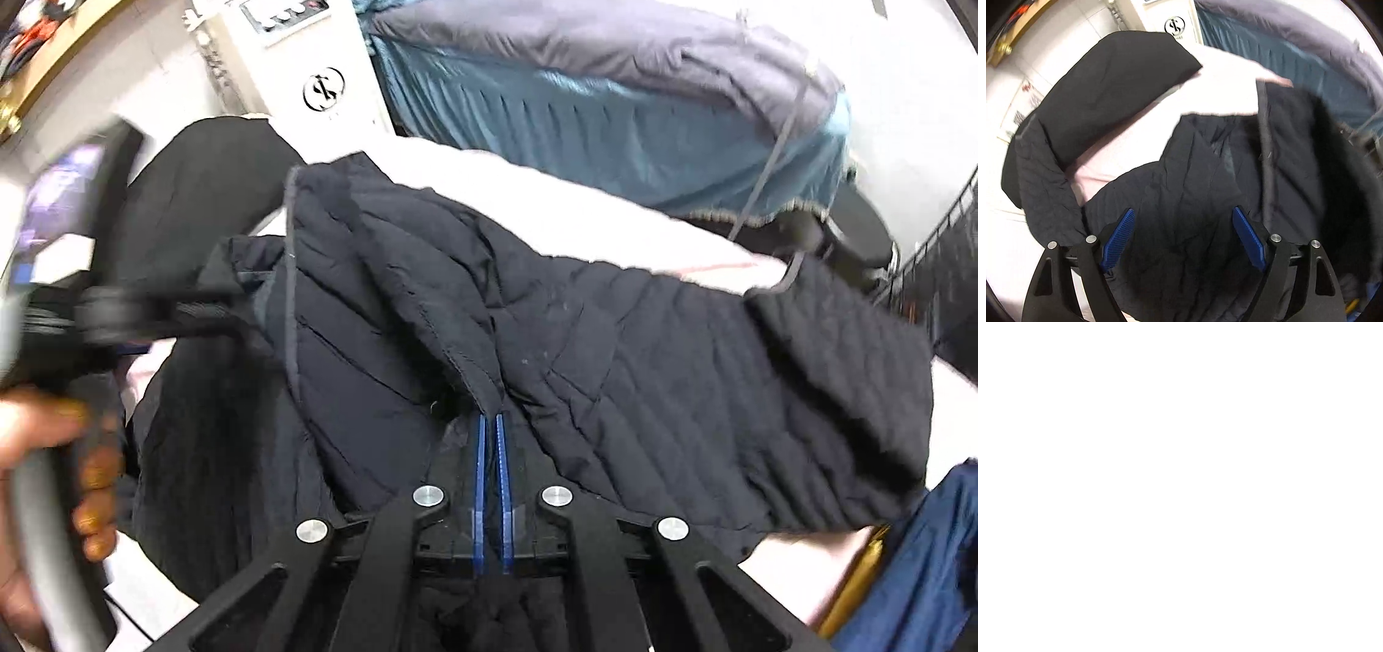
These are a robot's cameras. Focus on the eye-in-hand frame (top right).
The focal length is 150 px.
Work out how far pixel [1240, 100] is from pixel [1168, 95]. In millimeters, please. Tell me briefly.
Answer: Looks like 145 mm.
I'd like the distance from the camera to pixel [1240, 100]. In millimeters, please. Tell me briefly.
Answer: 251 mm from the camera.
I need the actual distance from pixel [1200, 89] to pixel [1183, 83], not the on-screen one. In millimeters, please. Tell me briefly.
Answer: roughly 41 mm
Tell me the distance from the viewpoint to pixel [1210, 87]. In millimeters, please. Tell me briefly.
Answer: Depth: 275 mm.
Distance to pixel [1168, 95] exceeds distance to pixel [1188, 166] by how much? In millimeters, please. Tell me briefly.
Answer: About 116 mm.
